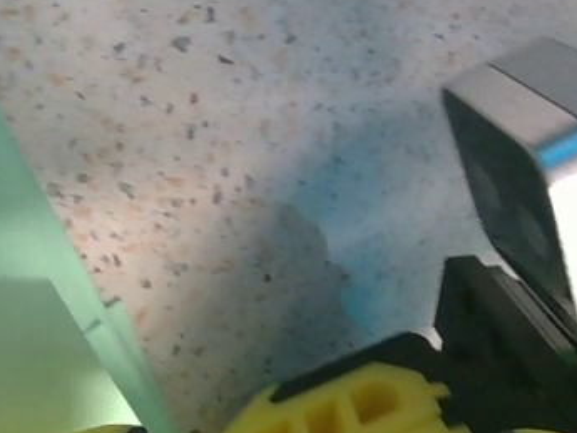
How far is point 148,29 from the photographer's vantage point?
0.132m

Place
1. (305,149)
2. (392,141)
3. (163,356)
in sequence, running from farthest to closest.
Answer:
(392,141)
(305,149)
(163,356)

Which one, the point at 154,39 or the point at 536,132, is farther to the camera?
the point at 154,39

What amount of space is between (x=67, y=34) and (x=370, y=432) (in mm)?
96

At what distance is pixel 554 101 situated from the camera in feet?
0.334

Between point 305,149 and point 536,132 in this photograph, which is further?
point 305,149

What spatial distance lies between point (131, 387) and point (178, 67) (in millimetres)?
69

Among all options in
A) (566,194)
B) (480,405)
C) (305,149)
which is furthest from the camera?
(305,149)

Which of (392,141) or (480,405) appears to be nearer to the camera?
(480,405)

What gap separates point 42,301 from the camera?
12.5 centimetres

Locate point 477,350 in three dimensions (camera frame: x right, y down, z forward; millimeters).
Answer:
(45, 32, 153)

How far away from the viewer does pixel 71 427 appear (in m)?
0.132

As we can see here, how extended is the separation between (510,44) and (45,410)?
197 mm

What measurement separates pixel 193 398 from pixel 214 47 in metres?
0.081

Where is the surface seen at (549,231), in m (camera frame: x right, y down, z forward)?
(0.041, 0.002, 0.100)

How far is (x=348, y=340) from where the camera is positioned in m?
0.193

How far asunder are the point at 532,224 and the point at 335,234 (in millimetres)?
82

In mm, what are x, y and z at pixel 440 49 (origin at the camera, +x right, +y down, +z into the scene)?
(48, -53, 205)

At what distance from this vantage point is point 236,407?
165mm

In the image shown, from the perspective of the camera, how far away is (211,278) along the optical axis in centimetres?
15.3

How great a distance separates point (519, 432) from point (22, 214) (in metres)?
0.091

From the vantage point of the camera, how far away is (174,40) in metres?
0.137

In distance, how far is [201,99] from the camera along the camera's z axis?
0.472ft
